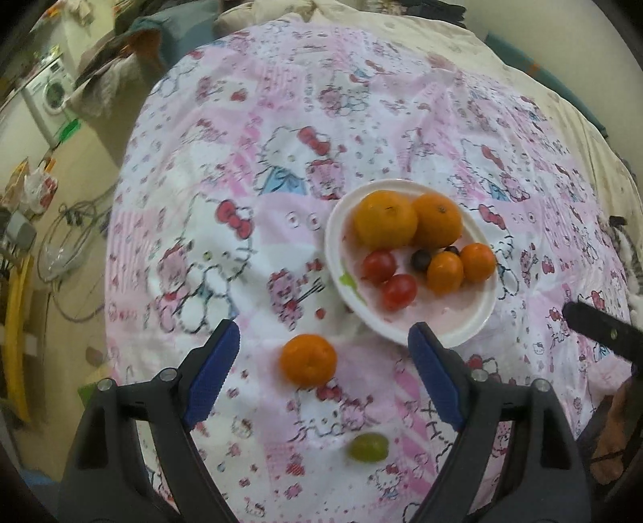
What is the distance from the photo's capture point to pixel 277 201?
0.816 ft

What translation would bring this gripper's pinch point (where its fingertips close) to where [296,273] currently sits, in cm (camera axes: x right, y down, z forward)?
(-2.3, -2.1, 9.3)

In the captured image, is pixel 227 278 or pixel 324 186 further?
pixel 324 186

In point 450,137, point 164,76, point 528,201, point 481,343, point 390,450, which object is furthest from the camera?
point 450,137

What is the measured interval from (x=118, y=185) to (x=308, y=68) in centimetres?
39.6

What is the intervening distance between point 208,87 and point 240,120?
9.9 cm

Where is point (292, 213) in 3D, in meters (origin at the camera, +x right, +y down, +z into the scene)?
(-0.030, -0.045, 0.247)

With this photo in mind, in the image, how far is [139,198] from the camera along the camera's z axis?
0.813 feet

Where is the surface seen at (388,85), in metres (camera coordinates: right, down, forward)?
(0.129, -0.337, 0.387)

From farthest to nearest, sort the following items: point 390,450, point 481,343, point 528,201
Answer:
point 528,201, point 481,343, point 390,450

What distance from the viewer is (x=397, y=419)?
18.1cm

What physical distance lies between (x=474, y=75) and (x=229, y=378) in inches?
40.10

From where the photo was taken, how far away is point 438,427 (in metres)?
0.17

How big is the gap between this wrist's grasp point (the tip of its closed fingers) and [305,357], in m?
0.06

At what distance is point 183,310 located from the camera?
18.7cm

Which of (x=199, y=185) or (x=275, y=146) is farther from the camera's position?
(x=275, y=146)

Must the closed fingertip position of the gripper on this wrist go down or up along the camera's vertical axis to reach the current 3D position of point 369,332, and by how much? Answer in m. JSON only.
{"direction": "down", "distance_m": 0.032}

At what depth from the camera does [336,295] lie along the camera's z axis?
224 millimetres

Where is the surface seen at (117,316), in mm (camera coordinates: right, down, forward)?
(-238, 68, 208)

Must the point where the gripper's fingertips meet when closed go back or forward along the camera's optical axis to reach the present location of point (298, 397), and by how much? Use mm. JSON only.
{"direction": "forward", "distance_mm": 50}

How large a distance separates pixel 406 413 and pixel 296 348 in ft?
0.40

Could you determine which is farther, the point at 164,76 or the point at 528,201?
the point at 528,201

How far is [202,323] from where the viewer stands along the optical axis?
0.19 metres

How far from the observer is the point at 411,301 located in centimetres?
21.7

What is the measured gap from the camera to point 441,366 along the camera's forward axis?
7.6 cm

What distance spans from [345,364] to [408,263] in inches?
4.95

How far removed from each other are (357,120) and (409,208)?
0.19m
